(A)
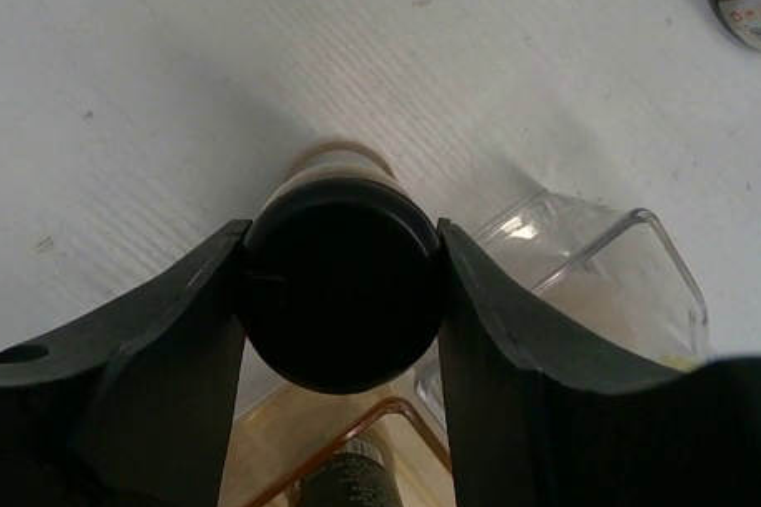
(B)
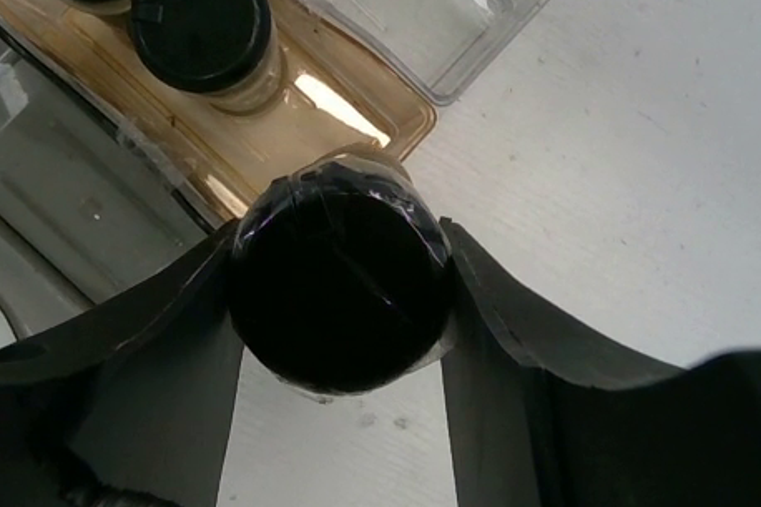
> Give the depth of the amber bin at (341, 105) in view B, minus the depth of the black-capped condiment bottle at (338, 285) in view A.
18cm.
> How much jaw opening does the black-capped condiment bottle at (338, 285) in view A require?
4cm.
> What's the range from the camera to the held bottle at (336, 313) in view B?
12cm.
